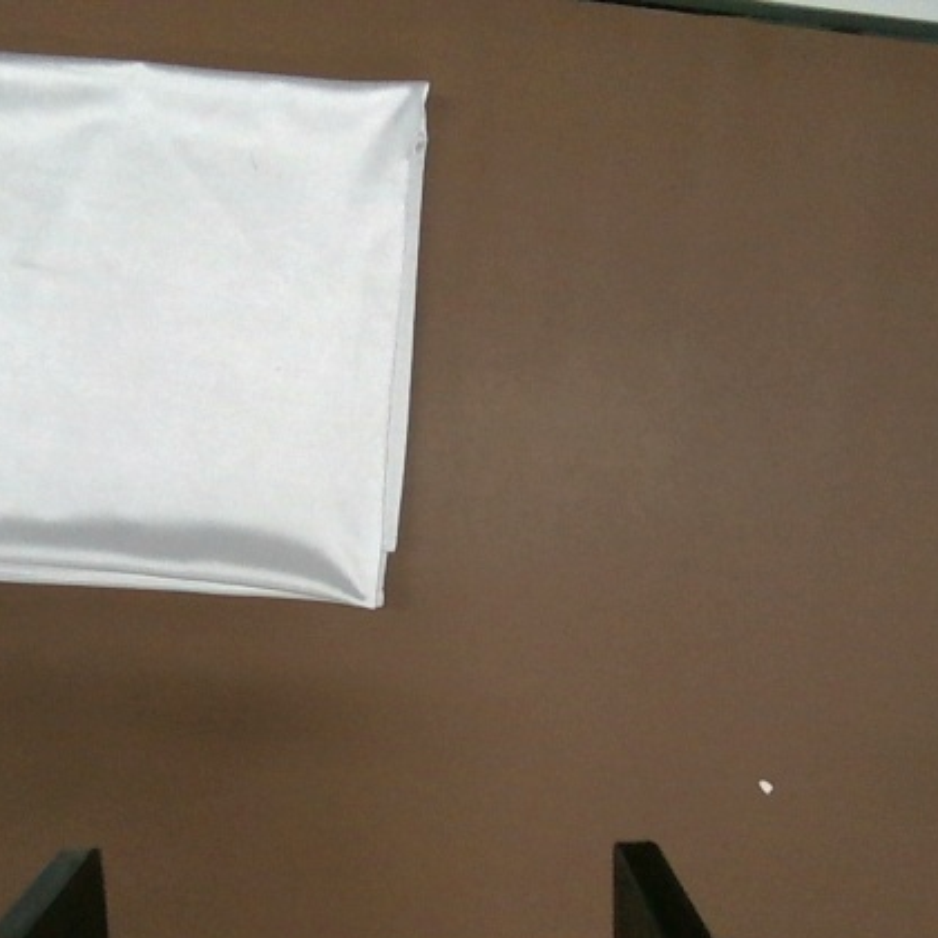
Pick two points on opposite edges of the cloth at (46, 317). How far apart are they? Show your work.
Real span ≈ 34.9 cm
Edges: (29, 579), (64, 58)
Span in the image = √((64 - 29)² + (579 - 58)²) = 522 px
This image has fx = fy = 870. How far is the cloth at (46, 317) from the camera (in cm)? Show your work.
Distance = focal length × real span / span in the image = 870 × 34.9 / 522 = 58.2 cm
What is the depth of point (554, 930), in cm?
60.4
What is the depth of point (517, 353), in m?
0.590
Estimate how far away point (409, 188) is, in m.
0.580
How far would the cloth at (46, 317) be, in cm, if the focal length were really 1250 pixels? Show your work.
Distance = focal length × real span / span in the image = 1250 × 34.9 / 522 = 83.6 cm
